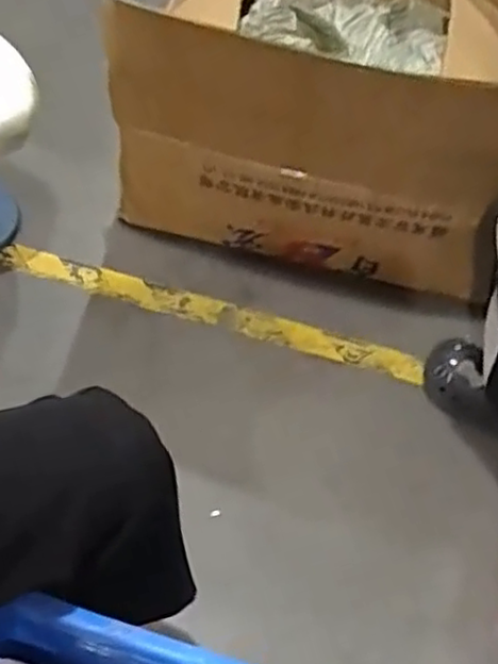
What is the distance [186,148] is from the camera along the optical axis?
1.169 m

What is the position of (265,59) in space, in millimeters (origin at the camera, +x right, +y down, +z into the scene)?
(19, -345, 971)

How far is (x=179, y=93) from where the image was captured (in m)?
1.078

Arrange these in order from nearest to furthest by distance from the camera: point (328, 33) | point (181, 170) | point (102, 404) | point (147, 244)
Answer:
point (102, 404) → point (328, 33) → point (181, 170) → point (147, 244)

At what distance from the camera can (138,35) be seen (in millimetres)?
1012

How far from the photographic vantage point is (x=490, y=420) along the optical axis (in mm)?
1116

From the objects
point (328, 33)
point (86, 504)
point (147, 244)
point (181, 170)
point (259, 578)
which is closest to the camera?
point (86, 504)

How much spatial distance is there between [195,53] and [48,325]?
1.527 feet

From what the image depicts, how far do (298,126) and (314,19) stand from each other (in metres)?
0.145

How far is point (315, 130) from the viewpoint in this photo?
107.6cm

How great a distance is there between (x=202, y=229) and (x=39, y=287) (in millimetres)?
294

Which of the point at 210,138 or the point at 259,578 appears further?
the point at 210,138

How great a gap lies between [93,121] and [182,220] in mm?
217

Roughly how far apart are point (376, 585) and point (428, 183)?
0.575m

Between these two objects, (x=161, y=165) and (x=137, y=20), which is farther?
(x=161, y=165)

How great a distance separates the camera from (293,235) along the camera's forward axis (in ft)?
4.030

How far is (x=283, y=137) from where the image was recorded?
3.628 ft

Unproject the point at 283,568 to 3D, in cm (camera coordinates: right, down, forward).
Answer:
(4.5, 31.1, 95.2)

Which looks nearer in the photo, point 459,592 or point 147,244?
point 459,592

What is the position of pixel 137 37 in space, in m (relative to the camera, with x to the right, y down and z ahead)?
(-0.152, -0.395, 1.018)

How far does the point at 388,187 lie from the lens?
1.133m

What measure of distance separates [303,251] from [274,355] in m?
0.201

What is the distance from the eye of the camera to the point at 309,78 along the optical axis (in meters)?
0.985
